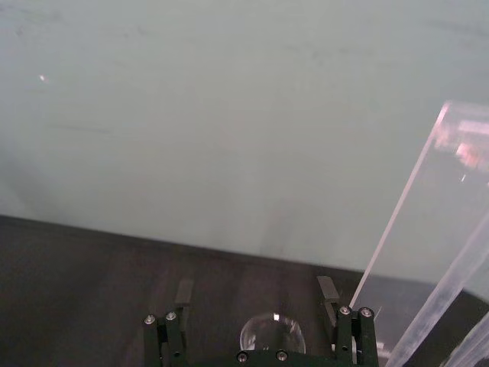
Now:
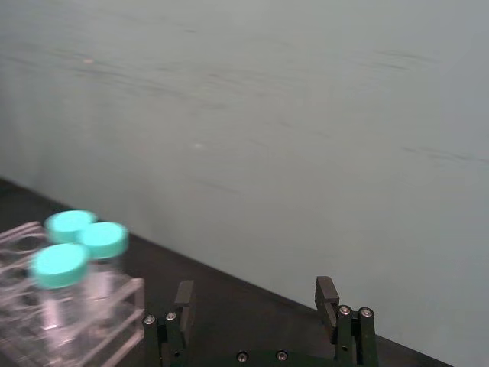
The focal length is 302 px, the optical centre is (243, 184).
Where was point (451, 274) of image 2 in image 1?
[375, 184]
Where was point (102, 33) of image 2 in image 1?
out of view
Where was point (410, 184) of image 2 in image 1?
[329, 93]
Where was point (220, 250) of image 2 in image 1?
[138, 199]
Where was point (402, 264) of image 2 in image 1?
[328, 183]
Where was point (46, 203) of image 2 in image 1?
out of view
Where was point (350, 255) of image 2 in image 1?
[276, 182]
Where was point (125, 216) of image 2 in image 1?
[15, 179]
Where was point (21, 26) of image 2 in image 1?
out of view
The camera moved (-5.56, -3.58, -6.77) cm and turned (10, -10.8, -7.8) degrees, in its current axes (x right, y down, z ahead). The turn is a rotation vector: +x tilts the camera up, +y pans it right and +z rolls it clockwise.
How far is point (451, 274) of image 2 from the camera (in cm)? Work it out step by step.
Same point in image 1: (375, 184)
Lens distortion: small
Corrected for the turn = (375, 184) rotated by (-10, 10.8, 7.8) degrees = (449, 265)
Shift in y = 265 - 274 = -9 px, too small to triangulate
Depth ≈ 54.2 cm
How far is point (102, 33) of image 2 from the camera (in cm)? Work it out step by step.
Same point in image 1: out of view, so can't triangulate
Depth ≈ 61.0 cm
